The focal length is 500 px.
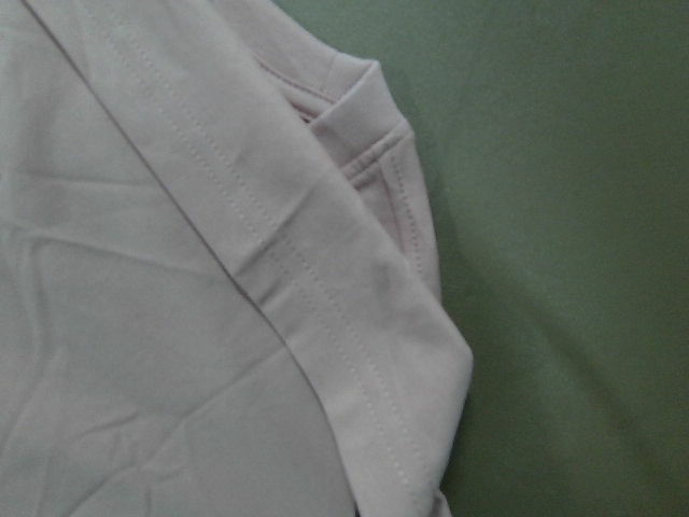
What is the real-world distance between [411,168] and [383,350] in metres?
0.05

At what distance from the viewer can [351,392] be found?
0.471 feet

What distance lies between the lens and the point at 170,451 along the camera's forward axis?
14.6cm

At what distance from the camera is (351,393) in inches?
5.65

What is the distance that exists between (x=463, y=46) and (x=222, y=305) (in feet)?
0.35

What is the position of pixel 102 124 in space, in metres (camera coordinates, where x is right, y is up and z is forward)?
(-0.072, 0.040, 0.148)

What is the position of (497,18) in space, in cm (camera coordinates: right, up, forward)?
(4.6, 7.3, 15.2)

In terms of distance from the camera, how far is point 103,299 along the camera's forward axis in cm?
14.9

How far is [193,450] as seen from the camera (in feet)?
0.48

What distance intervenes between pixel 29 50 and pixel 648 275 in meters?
0.20

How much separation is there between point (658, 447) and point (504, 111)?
0.364ft

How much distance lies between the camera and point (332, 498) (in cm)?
14.4

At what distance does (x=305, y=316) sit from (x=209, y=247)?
0.116 ft

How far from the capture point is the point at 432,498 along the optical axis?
0.14 m

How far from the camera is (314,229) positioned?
5.61 inches

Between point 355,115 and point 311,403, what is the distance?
86mm

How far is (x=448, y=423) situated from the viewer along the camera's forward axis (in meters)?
0.14

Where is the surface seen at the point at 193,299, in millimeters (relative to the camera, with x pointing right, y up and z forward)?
(-45, -13, 148)
